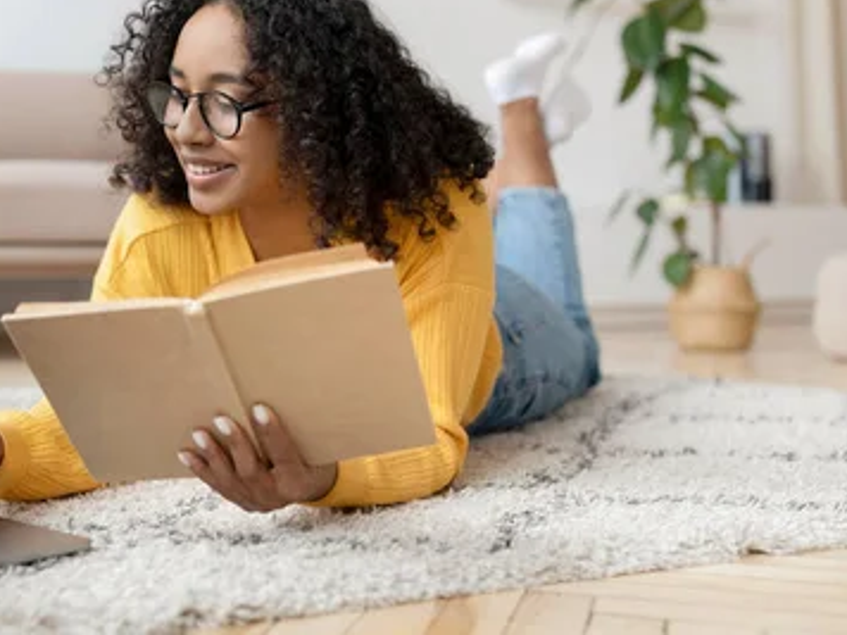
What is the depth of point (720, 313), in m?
3.439
